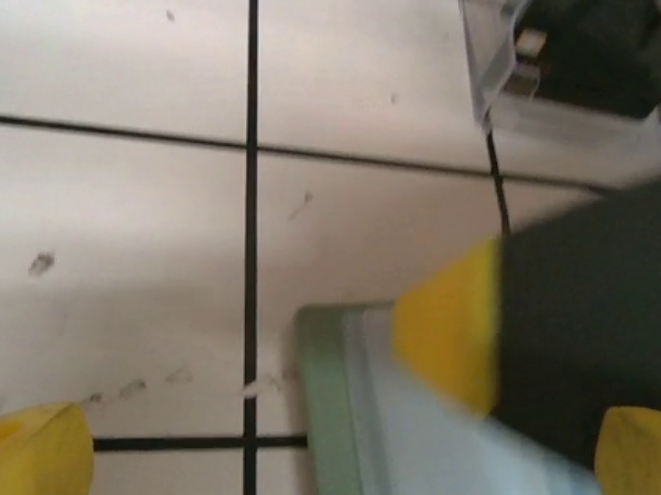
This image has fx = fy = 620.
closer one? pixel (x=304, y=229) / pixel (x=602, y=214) pixel (x=602, y=214)
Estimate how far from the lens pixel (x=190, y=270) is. 0.196 metres
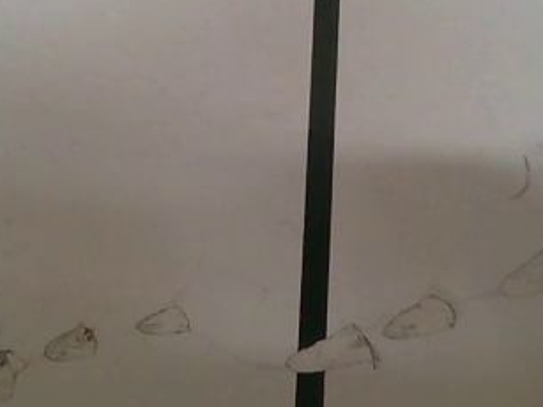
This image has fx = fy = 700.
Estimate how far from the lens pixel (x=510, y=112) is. 0.105 metres
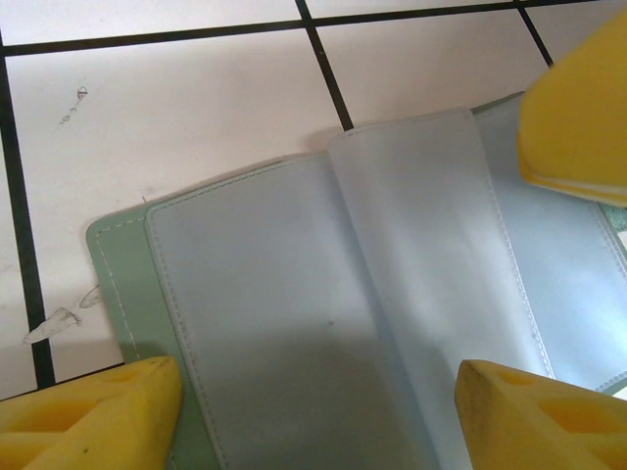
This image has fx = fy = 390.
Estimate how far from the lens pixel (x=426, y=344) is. 0.104 metres
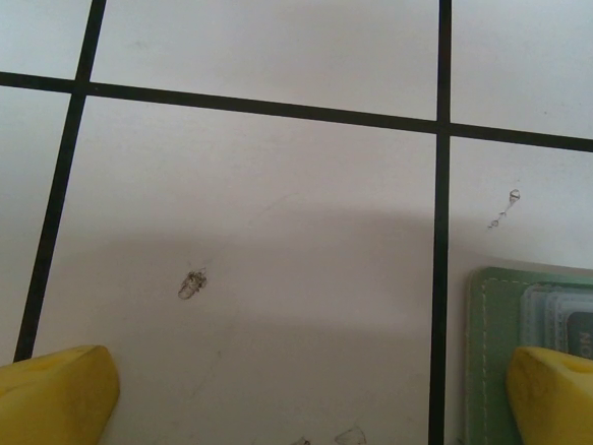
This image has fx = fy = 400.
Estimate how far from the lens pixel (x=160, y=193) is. 0.104 metres
